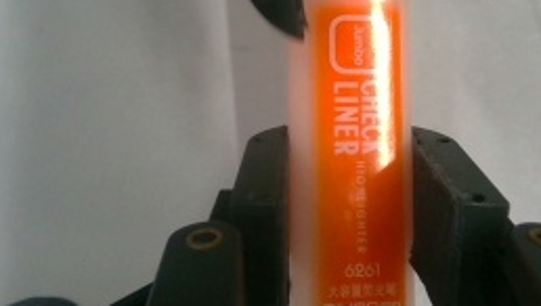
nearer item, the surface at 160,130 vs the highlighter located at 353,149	the highlighter located at 353,149
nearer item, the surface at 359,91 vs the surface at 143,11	the surface at 359,91
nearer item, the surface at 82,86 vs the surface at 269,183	the surface at 269,183
